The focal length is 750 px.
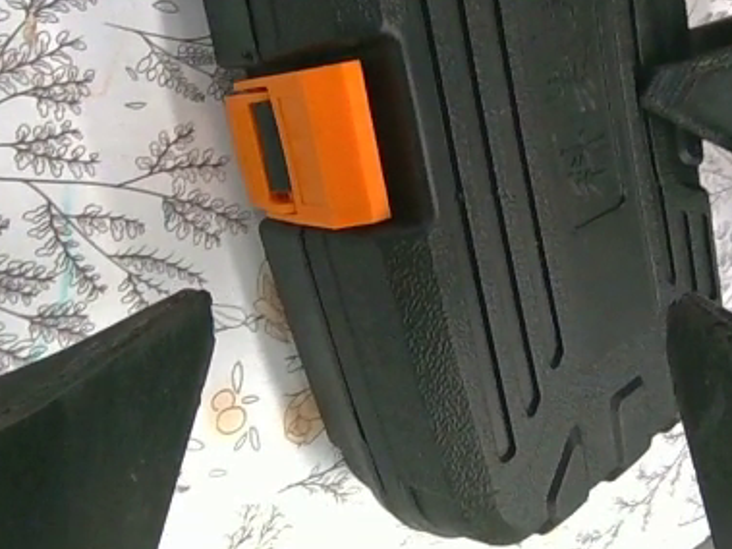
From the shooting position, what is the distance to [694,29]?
250 mm

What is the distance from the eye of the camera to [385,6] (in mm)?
155

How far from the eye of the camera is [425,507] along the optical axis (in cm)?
20.4

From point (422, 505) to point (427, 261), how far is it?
7.2cm

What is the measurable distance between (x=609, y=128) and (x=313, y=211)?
8.9 centimetres

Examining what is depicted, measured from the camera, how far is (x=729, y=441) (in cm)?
11.4

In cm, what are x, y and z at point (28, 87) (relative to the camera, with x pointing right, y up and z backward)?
(-7.8, 4.4, -18.1)

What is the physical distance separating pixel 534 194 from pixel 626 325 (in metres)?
0.057

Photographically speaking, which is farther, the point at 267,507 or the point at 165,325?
the point at 267,507

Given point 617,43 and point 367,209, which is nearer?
point 367,209

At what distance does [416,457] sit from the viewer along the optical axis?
19.4 centimetres

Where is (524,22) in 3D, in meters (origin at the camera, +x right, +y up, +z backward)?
(0.039, 0.063, -0.180)

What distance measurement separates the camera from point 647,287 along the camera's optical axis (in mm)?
222

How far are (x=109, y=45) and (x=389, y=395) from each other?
0.111 m

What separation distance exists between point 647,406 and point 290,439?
0.110m

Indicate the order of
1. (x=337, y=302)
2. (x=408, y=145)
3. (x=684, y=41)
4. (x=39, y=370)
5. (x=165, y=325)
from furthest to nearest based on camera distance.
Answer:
(x=684, y=41) → (x=337, y=302) → (x=408, y=145) → (x=165, y=325) → (x=39, y=370)

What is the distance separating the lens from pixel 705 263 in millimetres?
242

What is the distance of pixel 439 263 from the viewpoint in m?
0.171

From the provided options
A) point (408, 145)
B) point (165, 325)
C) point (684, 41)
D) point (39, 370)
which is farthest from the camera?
point (684, 41)

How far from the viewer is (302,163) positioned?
0.174 metres

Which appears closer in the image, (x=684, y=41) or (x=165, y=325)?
(x=165, y=325)

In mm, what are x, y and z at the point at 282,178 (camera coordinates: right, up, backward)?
(-20, 24, -187)

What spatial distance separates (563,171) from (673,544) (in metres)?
0.267
